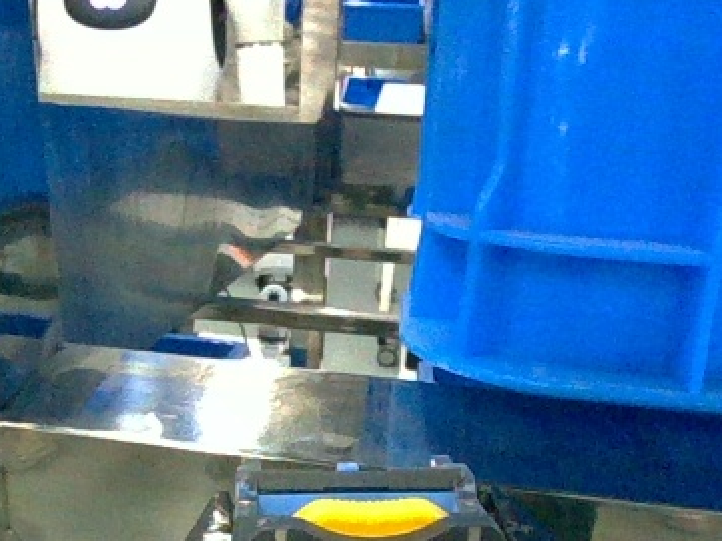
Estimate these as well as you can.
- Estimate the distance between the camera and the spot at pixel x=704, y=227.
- 0.135 metres
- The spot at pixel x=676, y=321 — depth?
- 0.139 metres
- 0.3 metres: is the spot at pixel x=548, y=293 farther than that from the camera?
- No
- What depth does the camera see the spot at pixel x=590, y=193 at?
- 0.136 metres
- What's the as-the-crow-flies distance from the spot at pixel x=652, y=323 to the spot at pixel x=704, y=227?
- 0.017 metres
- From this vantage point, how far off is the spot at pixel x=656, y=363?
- 0.140 metres
